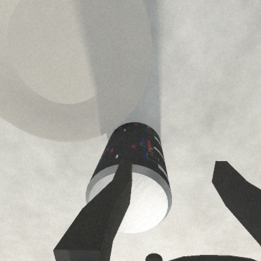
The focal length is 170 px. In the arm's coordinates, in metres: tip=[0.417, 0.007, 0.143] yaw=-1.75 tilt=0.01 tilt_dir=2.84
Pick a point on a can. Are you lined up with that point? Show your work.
Can: pixel (145, 175)
Going straight down, the gripper lands at: (158, 118)
Gap right in the image ~ -0.018 m
Gap up in the image ~ -0.010 m
Image right, in the arm's axes = (cos(yaw), sin(yaw)) = (cos(-1.75), sin(-1.75)) = (-0.178, -0.984)
Image up, in the arm's axes = (-sin(yaw), cos(yaw)) = (0.984, -0.178)
Move = gap right * image right + gap up * image up = -0.018 * (-0.178, -0.984) + (-0.010) * (0.984, -0.178) = (-0.007, 0.019) m
Target = tip + move = (0.417, 0.007) + (-0.007, 0.019) = (0.410, 0.026) m
Length of the move = sqrt((-0.007)**2 + 0.019**2) = 0.02025 m
Lined up (within 0.02 m)? 0.02025 >= 0.02, so no
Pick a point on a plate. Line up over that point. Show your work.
Plate: pixel (59, 62)
Going straight down, the gripper lands at: (158, 118)
Gap right in the image ~ -0.121 m
Gap up in the image ~ 0.069 m
Image right, in the arm's axes = (cos(yaw), sin(yaw)) = (cos(-1.75), sin(-1.75)) = (-0.178, -0.984)
Image up, in the arm's axes = (-sin(yaw), cos(yaw)) = (0.984, -0.178)
Move = gap right * image right + gap up * image up = -0.121 * (-0.178, -0.984) + 0.069 * (0.984, -0.178) = (0.089, 0.107) m
Target = tip + move = (0.417, 0.007) + (0.089, 0.107) = (0.506, 0.114) m
Length of the move = sqrt(0.089**2 + 0.107**2) = 0.139 m
Lined up to begin with (within 0.02 m)? 0.139 >= 0.02, so no
